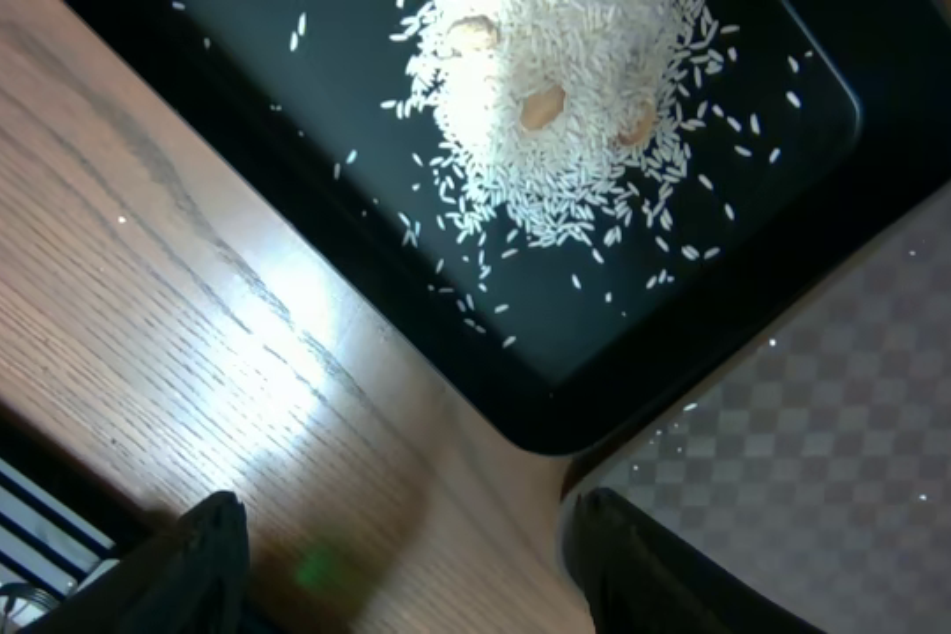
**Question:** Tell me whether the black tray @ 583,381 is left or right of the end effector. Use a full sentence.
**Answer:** To line up with the black tray @ 583,381, the gripper must shift right.

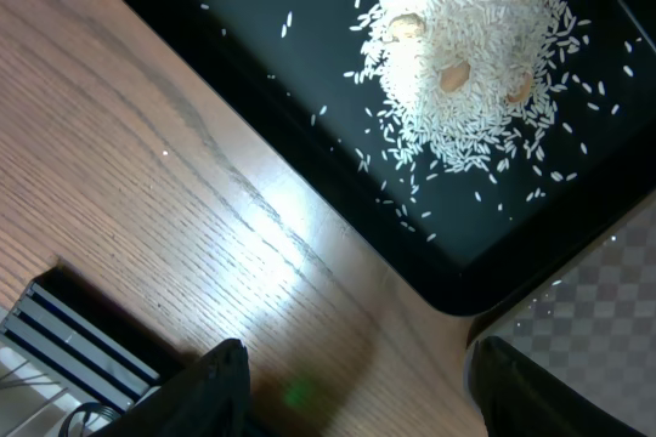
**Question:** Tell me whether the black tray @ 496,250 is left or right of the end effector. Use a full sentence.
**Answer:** To line up with the black tray @ 496,250, the gripper must shift right.

